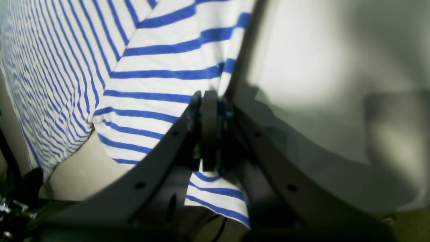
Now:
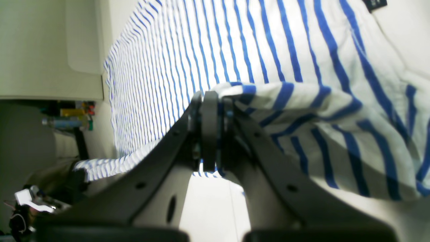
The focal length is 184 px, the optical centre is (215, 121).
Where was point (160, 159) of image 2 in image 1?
on the gripper
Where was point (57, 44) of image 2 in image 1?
out of view
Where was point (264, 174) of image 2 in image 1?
on the gripper
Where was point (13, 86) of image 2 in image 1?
out of view
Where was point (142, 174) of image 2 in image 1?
on the gripper
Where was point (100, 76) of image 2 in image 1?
out of view
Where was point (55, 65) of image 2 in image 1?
out of view
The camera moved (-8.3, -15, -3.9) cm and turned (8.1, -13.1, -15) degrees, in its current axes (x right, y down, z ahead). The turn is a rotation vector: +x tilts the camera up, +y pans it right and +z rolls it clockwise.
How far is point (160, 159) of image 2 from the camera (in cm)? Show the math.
Match in image 1: it moves with the camera, so can't triangulate
Depth by eye ≈ 7.0 cm
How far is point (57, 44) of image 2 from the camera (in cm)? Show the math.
Match in image 1: out of view, so can't triangulate
Depth by eye ≈ 62.8 cm
